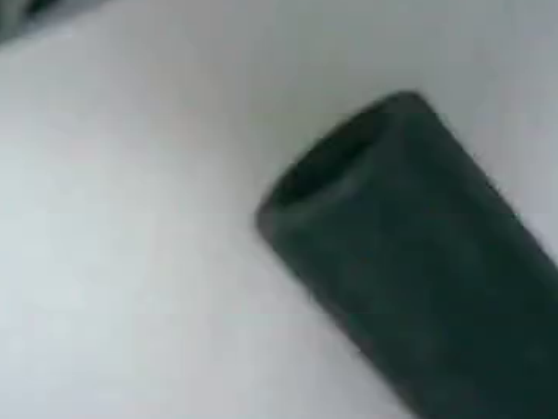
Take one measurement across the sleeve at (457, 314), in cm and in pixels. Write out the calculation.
True size ~ 1.9 cm
Endpoints: (382, 376), (541, 246)
Size in the image = sqrt((541 - 382)**2 + (376 - 246)**2) = 205 px
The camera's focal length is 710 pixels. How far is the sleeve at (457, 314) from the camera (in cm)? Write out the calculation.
Distance from the camera = focal length * true size / size in the image = 710 * 1.9 / 205 = 6.6 cm
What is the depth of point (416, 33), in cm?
6.9
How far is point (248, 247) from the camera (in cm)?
7.1
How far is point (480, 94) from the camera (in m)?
0.071
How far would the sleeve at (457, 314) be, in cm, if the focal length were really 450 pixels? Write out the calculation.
Distance from the camera = focal length * true size / size in the image = 450 * 1.9 / 205 = 4.2 cm
